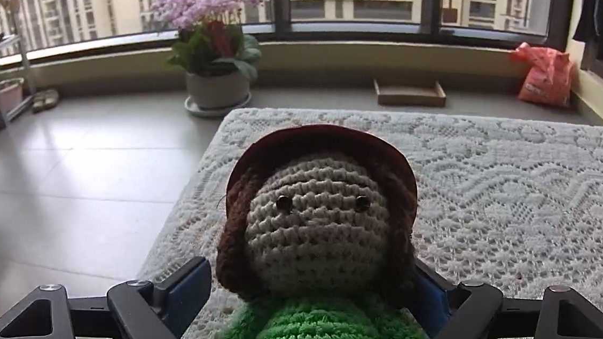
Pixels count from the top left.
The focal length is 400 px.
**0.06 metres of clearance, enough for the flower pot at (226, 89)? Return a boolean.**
false

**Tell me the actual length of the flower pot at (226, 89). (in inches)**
9.7

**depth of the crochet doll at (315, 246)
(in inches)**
4.7

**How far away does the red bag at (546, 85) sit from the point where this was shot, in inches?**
60.2

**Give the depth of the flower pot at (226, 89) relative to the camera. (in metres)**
1.502

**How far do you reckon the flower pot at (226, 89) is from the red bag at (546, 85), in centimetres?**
138.5

